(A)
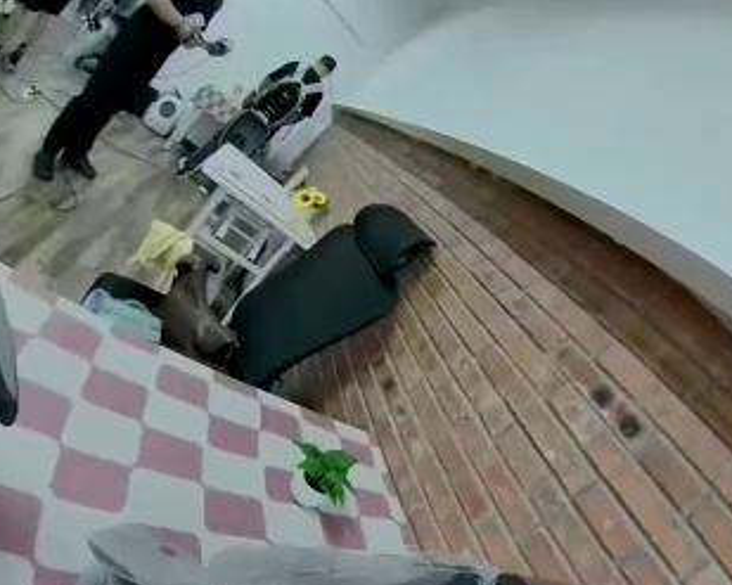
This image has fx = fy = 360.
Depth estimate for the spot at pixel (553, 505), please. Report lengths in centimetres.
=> about 42.2 centimetres
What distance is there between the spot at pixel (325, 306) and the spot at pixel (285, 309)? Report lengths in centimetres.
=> about 14.9 centimetres
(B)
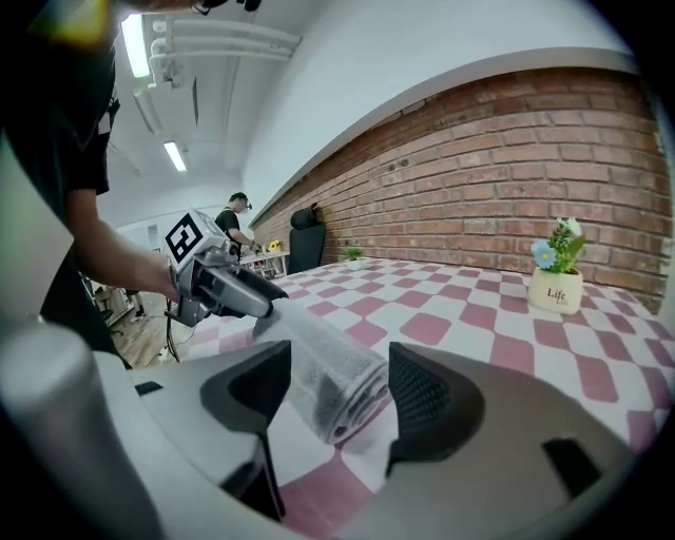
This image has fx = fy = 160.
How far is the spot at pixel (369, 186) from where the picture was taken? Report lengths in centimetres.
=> about 79.0 centimetres
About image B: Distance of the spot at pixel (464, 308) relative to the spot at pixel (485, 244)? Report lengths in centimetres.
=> about 35.2 centimetres
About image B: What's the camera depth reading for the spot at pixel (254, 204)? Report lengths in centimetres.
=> about 266.9 centimetres
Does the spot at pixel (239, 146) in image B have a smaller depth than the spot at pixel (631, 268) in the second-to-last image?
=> no
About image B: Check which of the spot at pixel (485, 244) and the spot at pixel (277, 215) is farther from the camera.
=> the spot at pixel (277, 215)
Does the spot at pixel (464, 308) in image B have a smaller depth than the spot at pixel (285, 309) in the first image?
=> yes
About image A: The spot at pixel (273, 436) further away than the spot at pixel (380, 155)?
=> no
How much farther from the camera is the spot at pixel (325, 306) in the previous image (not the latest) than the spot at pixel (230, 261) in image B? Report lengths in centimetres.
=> 80.4 centimetres
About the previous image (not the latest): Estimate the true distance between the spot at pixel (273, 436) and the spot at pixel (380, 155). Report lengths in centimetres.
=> about 178.8 centimetres
